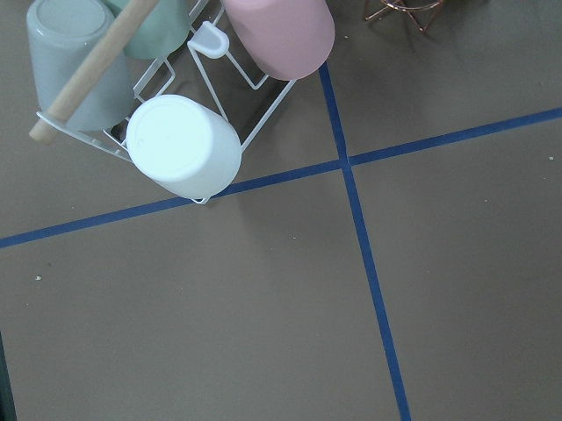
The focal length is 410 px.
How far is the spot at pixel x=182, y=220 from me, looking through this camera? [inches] 17 in.
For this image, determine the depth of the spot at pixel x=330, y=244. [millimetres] 417 mm.
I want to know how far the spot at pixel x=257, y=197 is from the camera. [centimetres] 42 cm.
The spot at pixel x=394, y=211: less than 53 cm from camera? Yes.
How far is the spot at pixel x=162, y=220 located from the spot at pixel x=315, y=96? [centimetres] 21 cm.
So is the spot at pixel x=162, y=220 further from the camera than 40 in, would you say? No.
